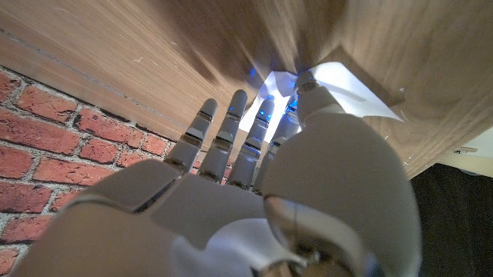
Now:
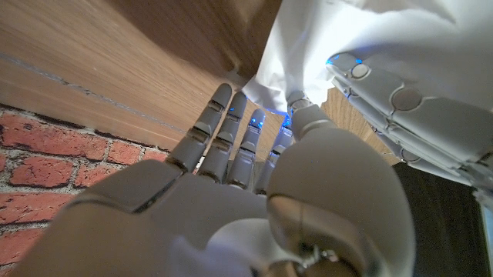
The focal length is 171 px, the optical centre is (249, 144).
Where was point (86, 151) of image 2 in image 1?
[128, 140]
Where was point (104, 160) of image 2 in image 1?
[139, 148]
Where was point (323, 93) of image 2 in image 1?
[276, 127]
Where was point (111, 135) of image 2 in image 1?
[147, 129]
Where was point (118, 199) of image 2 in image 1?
on the gripper
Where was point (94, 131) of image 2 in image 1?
[135, 125]
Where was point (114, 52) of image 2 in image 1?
[156, 88]
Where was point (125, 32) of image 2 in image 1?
[162, 82]
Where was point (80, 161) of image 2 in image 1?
[123, 146]
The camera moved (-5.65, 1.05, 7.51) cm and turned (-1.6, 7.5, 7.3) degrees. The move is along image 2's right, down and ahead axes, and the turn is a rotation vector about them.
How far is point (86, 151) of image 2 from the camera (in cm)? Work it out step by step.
In image 1: (128, 140)
Lens distortion: small
With the camera's turn undone = (128, 140) rotated by (1.6, -7.5, -7.3) degrees = (91, 153)
Disparity in x = 91 - 86 = 5 px, too small to triangulate
Depth by eye ≈ 43.0 cm
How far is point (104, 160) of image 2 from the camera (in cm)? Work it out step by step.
In image 1: (139, 148)
Lens distortion: small
With the camera's turn undone = (139, 148) rotated by (1.6, -7.5, -7.3) degrees = (106, 160)
Disparity in x = 106 - 104 = 2 px, too small to triangulate
Depth by eye ≈ 46.6 cm
